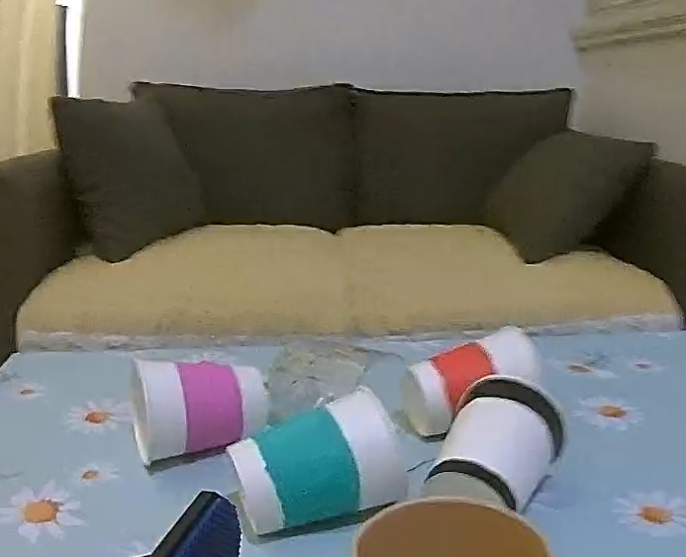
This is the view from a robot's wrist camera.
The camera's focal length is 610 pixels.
| depth reading for the point at (x=291, y=485) | 31.8 cm |
| more distant: the point at (x=676, y=71) or the point at (x=667, y=496) | the point at (x=676, y=71) |
| distance from camera to the point at (x=333, y=262) | 110.9 cm |
| depth margin the point at (x=286, y=114) over the point at (x=83, y=126) | 35.2 cm |
